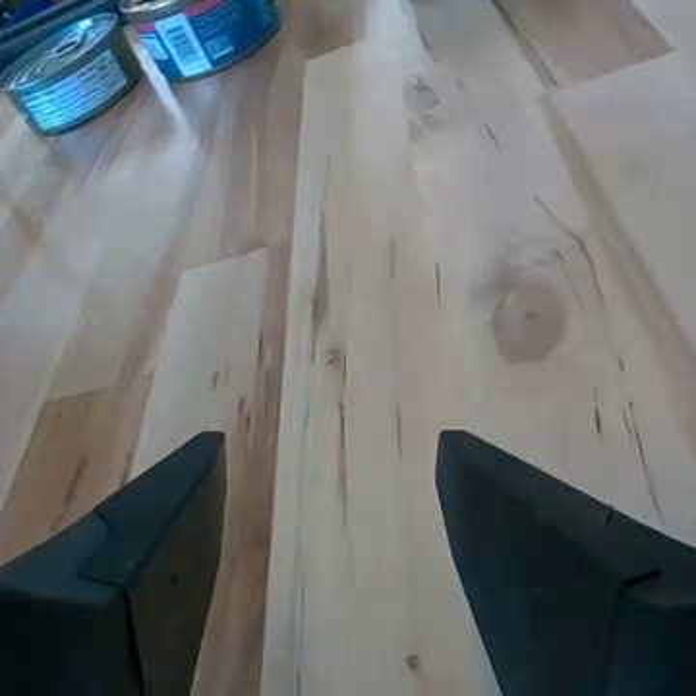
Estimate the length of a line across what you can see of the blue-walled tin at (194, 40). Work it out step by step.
Actual size ≈ 6.9 cm
Edges: (142, 40), (267, 40)
Apparent size = 267 - 142 = 125 px
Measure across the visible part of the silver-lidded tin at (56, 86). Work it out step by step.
Actual size ≈ 7.7 cm
Edges: (19, 111), (125, 40)
Apparent size = √((125 - 19)² + (111 - 40)²) = 128 px
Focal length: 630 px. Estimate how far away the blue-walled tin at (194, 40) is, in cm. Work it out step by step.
Depth = focal length · actual size / apparent size = 630 · 6.9 / 125 = 34.8 cm
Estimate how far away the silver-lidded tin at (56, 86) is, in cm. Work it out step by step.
Depth = focal length · actual size / apparent size = 630 · 7.7 / 128 = 37.9 cm
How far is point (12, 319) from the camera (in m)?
0.254
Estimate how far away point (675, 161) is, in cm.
17.0
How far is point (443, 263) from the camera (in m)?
0.179
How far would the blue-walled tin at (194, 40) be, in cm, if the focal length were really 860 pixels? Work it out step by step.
Depth = focal length · actual size / apparent size = 860 · 6.9 / 125 = 47.5 cm
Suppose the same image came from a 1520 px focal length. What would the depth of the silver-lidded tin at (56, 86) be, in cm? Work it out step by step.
Depth = focal length · actual size / apparent size = 1520 · 7.7 / 128 = 91.4 cm
